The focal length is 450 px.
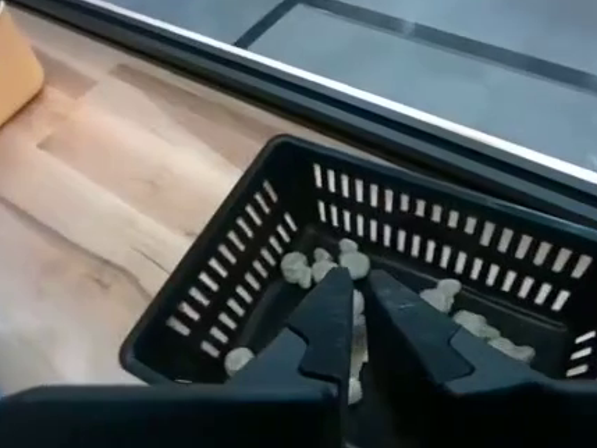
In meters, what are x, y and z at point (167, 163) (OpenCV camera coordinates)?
(-0.079, -0.037, 0.280)

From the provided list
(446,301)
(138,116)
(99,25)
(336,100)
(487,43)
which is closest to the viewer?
(446,301)

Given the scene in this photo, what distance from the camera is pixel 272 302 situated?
0.212 meters

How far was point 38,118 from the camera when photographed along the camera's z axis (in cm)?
33.0

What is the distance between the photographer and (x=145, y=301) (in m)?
0.233

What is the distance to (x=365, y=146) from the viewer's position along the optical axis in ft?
0.827

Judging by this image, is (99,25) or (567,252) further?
(99,25)

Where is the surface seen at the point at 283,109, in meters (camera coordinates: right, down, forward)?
(-0.009, -0.070, 0.278)

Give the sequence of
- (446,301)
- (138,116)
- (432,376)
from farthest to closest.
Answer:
(138,116)
(446,301)
(432,376)

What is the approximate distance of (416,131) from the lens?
0.232m

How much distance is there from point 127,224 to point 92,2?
0.234 meters

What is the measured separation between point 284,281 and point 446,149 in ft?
0.338

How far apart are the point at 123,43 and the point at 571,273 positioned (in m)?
0.338

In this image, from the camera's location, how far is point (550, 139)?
3.094 ft

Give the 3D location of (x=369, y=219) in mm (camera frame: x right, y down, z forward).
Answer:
(32, -2, 204)

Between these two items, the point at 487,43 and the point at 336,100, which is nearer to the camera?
the point at 336,100

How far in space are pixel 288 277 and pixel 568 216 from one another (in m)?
0.128

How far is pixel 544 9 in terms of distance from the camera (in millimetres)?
1165

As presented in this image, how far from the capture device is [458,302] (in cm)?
19.2

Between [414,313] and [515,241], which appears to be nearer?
[414,313]

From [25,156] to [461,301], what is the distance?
0.289m

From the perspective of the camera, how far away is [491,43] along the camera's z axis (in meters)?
1.139

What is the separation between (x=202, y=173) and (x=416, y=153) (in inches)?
4.89
